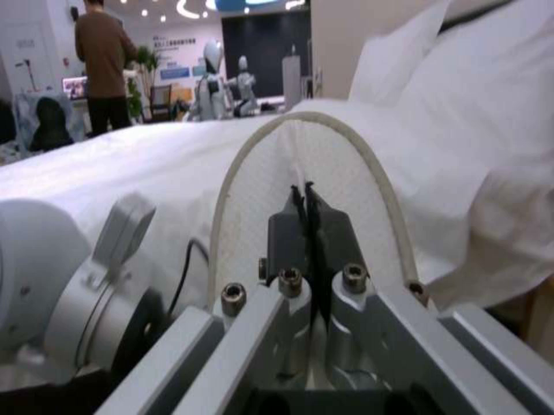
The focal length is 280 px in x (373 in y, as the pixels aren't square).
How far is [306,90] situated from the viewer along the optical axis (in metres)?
4.662

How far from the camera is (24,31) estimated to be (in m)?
4.015

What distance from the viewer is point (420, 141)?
20.65 inches

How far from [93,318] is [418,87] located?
1.044 meters

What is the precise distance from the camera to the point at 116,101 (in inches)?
116.56

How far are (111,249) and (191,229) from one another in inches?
9.25

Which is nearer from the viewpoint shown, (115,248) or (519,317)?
(115,248)

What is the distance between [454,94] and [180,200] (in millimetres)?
749

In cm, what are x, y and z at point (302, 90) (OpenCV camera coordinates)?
(43.5, -145.8, 475.0)

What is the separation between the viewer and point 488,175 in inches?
16.21

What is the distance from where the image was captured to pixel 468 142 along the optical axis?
0.494m

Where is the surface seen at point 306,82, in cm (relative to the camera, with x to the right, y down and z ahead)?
(48.2, -152.3, 463.6)

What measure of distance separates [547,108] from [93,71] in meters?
3.394

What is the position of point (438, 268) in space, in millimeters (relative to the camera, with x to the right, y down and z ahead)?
(255, 74, 440)

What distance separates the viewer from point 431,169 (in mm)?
463

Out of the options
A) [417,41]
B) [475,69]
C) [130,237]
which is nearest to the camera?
[130,237]

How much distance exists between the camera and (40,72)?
4096 millimetres

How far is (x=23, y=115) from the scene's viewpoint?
2973mm

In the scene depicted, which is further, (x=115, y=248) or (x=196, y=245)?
(x=196, y=245)

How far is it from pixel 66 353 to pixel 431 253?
481mm

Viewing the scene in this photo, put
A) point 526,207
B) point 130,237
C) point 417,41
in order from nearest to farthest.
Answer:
point 130,237 < point 526,207 < point 417,41

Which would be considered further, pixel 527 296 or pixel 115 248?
pixel 527 296

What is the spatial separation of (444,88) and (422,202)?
520 mm
